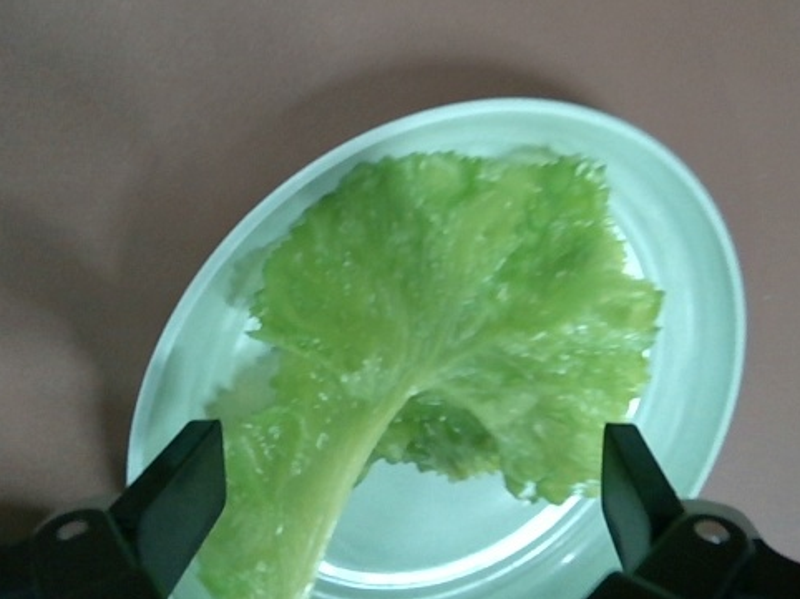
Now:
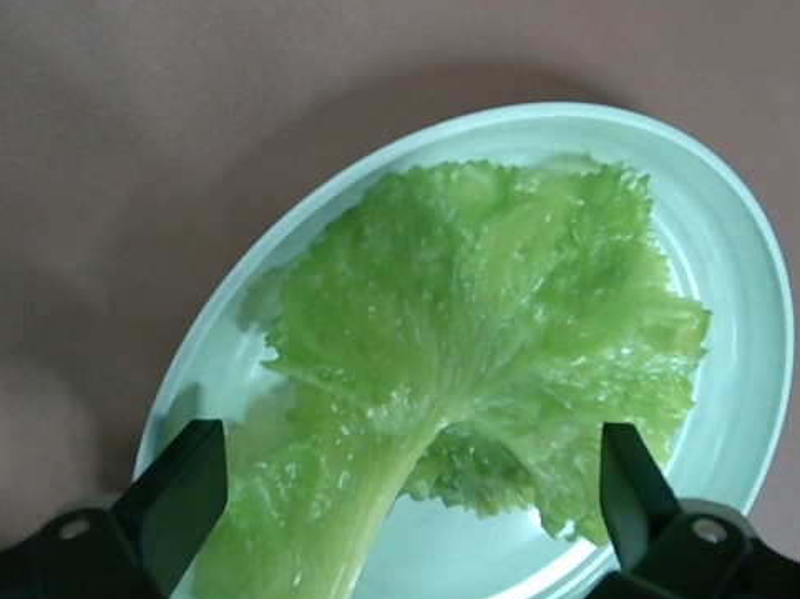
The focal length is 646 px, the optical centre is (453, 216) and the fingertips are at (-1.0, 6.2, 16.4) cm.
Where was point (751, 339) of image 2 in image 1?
[706, 320]
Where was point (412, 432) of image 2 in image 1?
[383, 398]
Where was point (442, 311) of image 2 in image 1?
[412, 288]
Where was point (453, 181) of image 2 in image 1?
[422, 170]
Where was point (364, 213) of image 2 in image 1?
[340, 198]
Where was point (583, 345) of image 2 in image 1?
[544, 322]
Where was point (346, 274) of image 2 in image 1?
[323, 254]
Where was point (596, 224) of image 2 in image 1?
[556, 211]
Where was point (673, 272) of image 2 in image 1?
[631, 256]
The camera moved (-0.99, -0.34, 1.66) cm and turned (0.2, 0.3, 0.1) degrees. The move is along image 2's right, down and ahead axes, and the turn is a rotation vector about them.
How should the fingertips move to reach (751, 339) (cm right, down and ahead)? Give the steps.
In image 1: (706, 320)
Lens distortion: small
Corrected for the turn = (706, 320) rotated by (-0.2, -0.3, -0.1) degrees = (702, 322)
Shift in x = 702 − 751 = -49 px
Pixels from centre = 702 − 453 = 249 px
Depth = (focal length × move right − pixels from centre × move ahead) / shift = (646 × (-0.99) − 249 × 1.66) / (-49) = (-639.54 − 413.34) / (-49) = -1052.88 / (-49) = 21.5 cm
Right of the camera = (x − centre x) × depth / focal length = (751 − 453) × 21.5 / 646 = 9.9 cm
Down from the camera = (y − centre y) × depth / focal length = (339 − 216) × 21.5 / 646 = 4.1 cm
From the fingertips = (right, down, depth) − fingertips = (9.9, 4.1, 21.5) − (-1.0, 6.2, 16.4) = (10.9, -2.1, 5.1) cm
If I closed now, would that point be between the fingertips? no
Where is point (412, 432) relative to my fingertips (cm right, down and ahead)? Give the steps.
In image 1: (383, 398)
Lens distortion: small
Corrected for the turn = (383, 398) rotated by (-0.2, -0.3, -0.1) degrees = (380, 401)
Shift in x = 380 − 412 = -32 px
Pixels from centre = 380 − 453 = -73 px
Depth = (focal length × move right − pixels from centre × move ahead) / shift = (646 × (-0.99) − (-73) × 1.66) / (-32) = (-639.54 − (-121.18)) / (-32) = -518.36 / (-32) = 16.2 cm
Right of the camera = (x − centre x) × depth / focal length = (412 − 453) × 16.2 / 646 = -1.0 cm
Down from the camera = (y − centre y) × depth / focal length = (432 − 216) × 16.2 / 646 = 5.4 cm
From the fingertips = (right, down, depth) − fingertips = (-1.0, 5.4, 16.2) − (-1.0, 6.2, 16.4) = (0.0, -0.8, -0.2) cm
If I closed now, would that point be between the fingertips? yes
